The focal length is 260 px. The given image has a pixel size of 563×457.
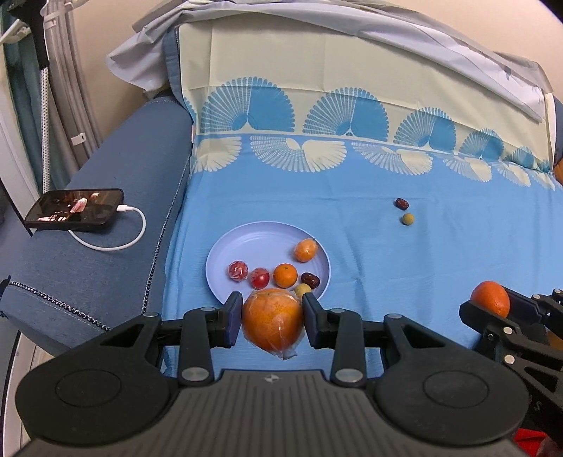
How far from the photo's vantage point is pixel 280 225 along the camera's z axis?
19.02 inches

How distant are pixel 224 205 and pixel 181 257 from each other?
16.6 cm

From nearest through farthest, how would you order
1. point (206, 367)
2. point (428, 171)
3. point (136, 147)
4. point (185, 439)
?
point (185, 439) → point (206, 367) → point (136, 147) → point (428, 171)

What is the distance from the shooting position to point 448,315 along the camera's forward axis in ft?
1.199

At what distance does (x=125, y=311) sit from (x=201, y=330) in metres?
0.261

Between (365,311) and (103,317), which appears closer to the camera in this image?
(103,317)

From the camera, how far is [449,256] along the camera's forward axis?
0.458 meters

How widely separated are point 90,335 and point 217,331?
0.225 m

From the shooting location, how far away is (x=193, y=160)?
2.160 ft

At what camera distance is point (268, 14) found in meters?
0.517

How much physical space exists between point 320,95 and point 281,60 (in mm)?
149

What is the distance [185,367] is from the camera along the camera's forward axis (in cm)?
6.2

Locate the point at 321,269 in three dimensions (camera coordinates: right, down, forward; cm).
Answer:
(7.9, 5.9, 42.9)

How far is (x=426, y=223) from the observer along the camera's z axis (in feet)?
1.724

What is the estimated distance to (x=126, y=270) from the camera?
0.303 m

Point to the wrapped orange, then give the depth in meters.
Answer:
[272, 322], 0.121 meters

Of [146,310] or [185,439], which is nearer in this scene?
[185,439]

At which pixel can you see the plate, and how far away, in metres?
(225, 246), 0.455 metres

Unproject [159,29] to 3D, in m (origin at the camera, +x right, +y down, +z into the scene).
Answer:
(-0.311, -0.558, 0.494)
